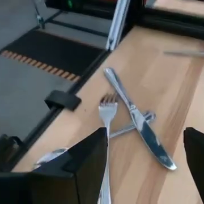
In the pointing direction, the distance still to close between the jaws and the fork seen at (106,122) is 0.16 metres.
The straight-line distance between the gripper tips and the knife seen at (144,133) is 0.15 metres.
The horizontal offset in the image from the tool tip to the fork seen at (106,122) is 0.04 metres left.
